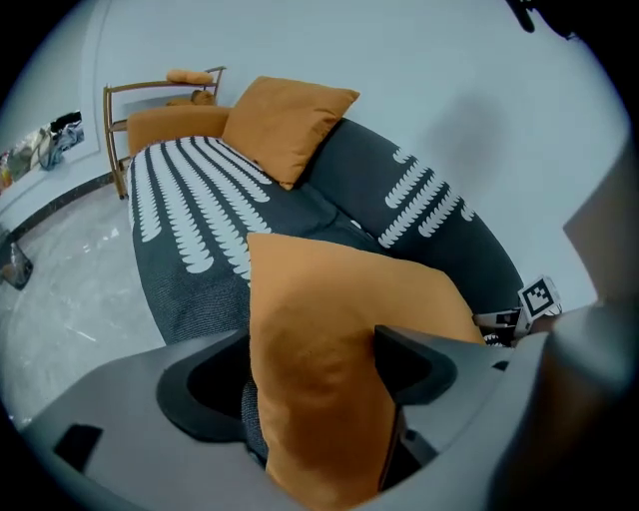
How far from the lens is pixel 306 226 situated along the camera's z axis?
36.2 cm

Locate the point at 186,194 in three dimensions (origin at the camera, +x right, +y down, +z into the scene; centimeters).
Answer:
(-29.0, -14.2, 25.7)

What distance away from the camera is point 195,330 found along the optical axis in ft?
0.459

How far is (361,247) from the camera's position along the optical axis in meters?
0.416

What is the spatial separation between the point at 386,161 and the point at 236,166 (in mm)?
478

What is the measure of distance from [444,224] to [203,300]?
573 millimetres

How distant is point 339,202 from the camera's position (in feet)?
1.608

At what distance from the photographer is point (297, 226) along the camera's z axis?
34.3 centimetres

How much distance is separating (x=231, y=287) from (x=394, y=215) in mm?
454

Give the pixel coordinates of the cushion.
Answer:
(329, 338)

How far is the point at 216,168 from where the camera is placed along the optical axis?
36.3 centimetres

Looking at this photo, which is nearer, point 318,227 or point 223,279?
point 223,279

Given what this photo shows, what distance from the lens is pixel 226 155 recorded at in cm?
44.6

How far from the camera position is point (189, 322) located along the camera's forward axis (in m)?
0.143

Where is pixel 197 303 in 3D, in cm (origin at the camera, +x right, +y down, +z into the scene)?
(-15.4, 5.9, 16.0)

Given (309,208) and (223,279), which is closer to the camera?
(223,279)

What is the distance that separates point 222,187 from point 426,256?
23.58 inches

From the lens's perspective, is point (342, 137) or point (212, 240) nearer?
point (212, 240)
